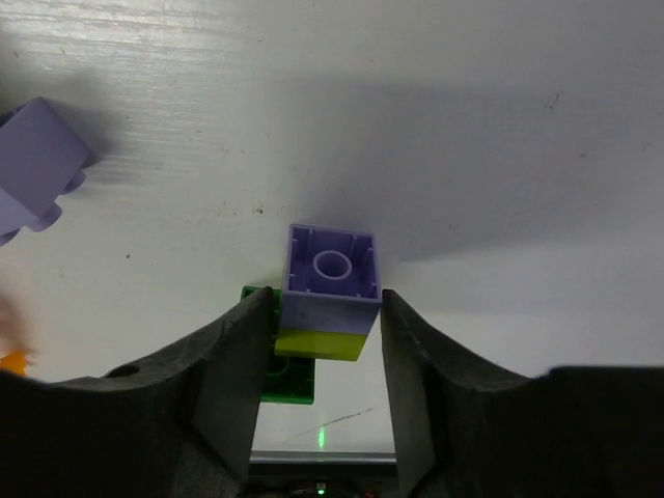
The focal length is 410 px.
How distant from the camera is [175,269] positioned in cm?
16.4

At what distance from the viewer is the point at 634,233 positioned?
15.6 centimetres

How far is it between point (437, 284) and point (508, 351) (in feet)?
0.251

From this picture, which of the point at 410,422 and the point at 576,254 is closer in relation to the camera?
the point at 410,422

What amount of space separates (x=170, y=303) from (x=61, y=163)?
0.274ft

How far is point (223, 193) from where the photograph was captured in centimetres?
13.7

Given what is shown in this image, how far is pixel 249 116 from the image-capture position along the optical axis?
117mm

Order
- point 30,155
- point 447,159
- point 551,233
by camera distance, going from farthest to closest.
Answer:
point 551,233 > point 447,159 > point 30,155

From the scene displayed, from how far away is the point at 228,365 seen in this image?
95mm

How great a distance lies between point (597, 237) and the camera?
15.7cm

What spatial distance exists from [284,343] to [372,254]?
0.145ft

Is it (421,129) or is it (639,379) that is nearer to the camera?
(639,379)

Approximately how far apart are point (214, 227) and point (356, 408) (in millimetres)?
172

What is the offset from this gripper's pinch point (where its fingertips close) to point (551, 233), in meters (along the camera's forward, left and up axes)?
(0.006, -0.086, 0.023)

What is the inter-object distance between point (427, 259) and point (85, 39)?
13.0 cm

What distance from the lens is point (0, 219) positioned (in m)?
0.103

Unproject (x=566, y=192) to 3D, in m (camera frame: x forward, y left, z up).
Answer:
(0.141, -0.079, 0.019)

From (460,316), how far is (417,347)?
11.3 centimetres

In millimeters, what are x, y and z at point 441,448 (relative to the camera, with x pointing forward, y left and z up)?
(60, -15, -30)

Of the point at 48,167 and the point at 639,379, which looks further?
the point at 48,167

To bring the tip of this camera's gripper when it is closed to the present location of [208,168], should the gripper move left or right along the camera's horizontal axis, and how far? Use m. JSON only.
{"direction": "left", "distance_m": 0.037}

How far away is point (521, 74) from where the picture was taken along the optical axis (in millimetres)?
110

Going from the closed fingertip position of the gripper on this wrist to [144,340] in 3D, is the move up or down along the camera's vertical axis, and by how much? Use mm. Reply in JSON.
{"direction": "down", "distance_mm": 28}

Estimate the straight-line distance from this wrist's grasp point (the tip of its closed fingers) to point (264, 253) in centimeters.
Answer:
3.0

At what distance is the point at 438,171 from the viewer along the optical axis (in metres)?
0.133

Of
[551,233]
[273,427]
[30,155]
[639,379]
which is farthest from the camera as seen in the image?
[273,427]

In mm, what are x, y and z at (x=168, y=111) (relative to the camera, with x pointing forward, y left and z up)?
(115, 49, 39)
